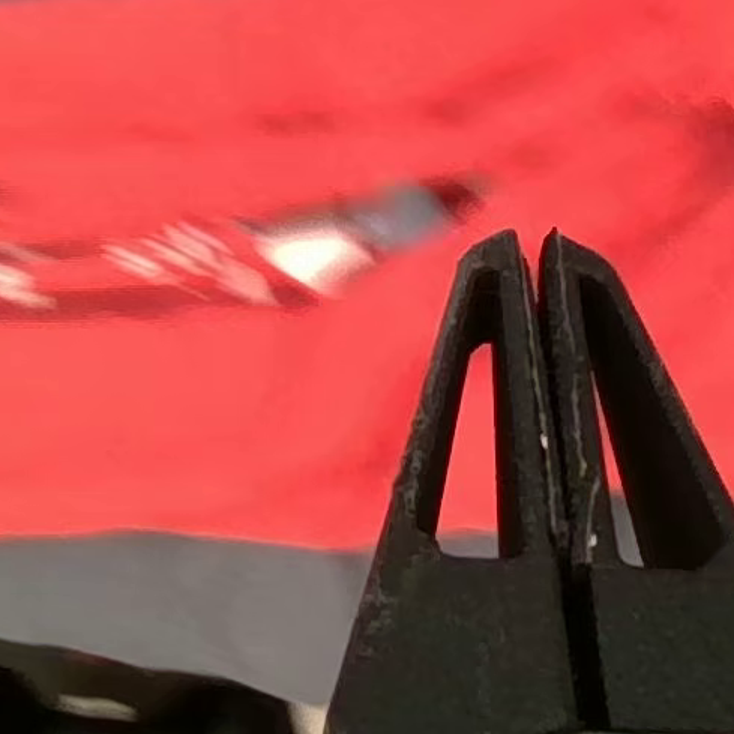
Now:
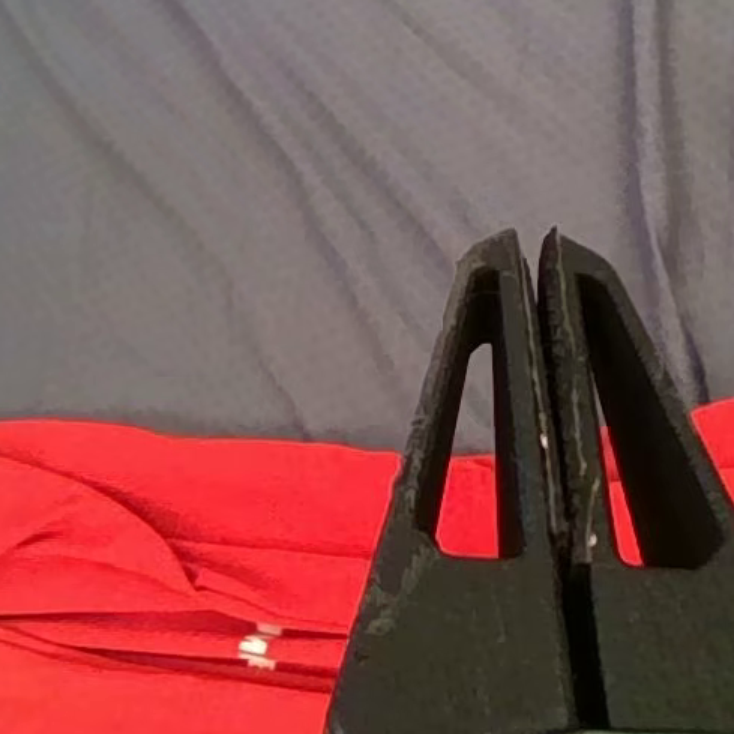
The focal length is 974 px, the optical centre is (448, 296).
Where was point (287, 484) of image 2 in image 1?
[19, 63]
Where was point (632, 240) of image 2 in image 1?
out of view
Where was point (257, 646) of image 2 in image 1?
[16, 278]
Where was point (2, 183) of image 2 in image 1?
out of view
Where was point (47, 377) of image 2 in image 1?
out of view
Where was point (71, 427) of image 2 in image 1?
out of view
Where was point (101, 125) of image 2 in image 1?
out of view
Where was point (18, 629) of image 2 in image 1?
out of view
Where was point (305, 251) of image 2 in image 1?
out of view
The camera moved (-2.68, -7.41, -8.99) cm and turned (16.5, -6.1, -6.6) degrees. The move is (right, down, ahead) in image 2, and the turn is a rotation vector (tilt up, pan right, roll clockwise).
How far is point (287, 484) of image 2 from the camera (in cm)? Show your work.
Same point in image 1: (19, 63)
Lens distortion: small
With the camera's turn undone = (19, 63) rotated by (-16.5, 6.1, 6.6) degrees = (161, 312)
Disparity in y = 312 - 484 = -172 px
Pixels from centre = 312 - 296 = 16 px
Depth = (focal length × move down - pixels from centre × move ahead) / disparity = (974 × (-7.41) - 16 × (-8.99)) / (-172) = (-7217.34 - (-143.84)) / (-172) = -7073.5 / (-172) = 41.1 cm
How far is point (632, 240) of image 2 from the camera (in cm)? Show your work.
Same point in image 1: out of view, so can't triangulate
Depth ≈ 40.9 cm
